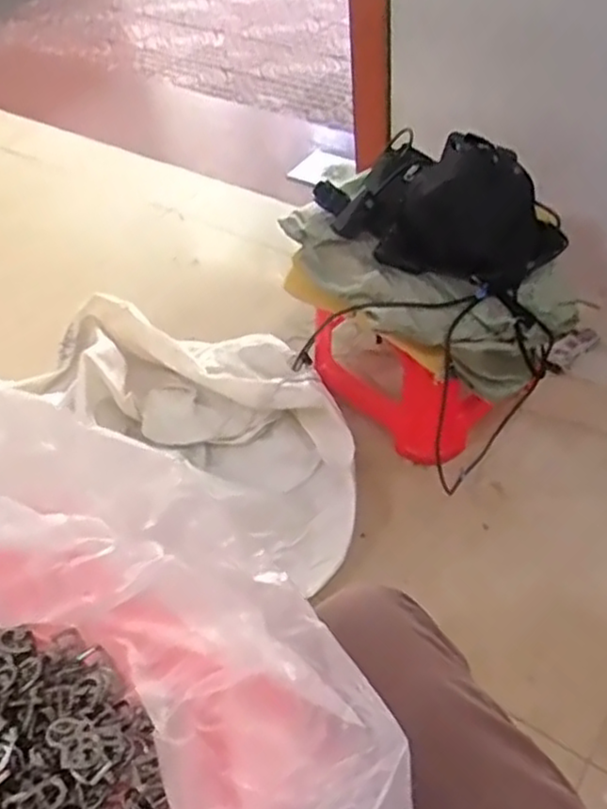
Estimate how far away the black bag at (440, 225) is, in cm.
91.9
